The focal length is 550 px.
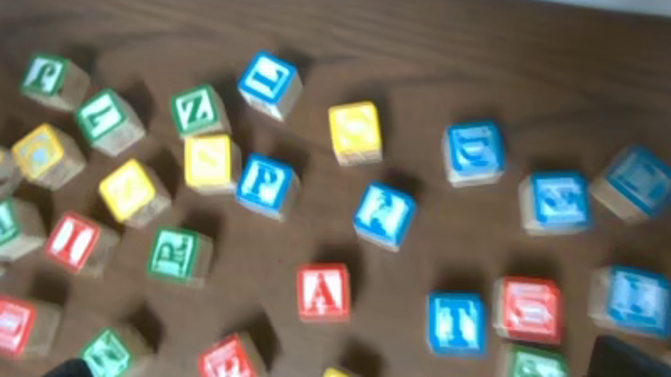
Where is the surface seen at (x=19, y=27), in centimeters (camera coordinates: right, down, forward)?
(-25.3, -12.9, 43.0)

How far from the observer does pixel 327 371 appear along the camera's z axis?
34.5 centimetres

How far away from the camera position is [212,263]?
0.369 meters

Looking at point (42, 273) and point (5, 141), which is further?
point (5, 141)

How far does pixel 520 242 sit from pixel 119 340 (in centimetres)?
26.0

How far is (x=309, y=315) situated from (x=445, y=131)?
0.153m

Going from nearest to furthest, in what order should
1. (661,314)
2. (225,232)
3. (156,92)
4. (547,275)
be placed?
1. (661,314)
2. (547,275)
3. (225,232)
4. (156,92)

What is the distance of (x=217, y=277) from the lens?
1.203 feet

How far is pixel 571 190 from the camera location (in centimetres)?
32.3

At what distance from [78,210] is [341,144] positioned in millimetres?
199

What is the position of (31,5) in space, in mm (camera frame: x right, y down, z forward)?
(-245, -147, 434)

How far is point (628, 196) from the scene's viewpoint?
318 millimetres

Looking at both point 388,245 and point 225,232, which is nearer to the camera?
point 388,245

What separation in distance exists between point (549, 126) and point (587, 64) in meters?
0.052

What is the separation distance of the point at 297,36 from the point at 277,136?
78 mm

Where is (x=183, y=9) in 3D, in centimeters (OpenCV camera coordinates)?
(-11.6, -13.7, 41.7)

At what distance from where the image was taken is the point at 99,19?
0.423 metres

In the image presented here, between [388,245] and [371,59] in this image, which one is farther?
[371,59]

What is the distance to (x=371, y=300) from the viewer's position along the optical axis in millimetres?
352

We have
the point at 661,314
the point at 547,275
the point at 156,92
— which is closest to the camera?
the point at 661,314

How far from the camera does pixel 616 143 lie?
35.7 centimetres

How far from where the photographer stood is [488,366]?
13.19 inches

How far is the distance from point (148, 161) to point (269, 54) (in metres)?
0.117
